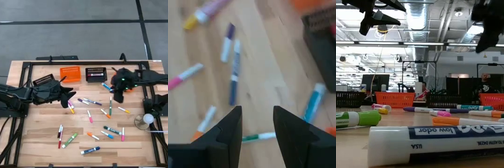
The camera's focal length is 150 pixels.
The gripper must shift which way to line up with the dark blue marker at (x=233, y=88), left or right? left
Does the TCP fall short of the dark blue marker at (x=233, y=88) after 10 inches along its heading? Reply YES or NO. NO
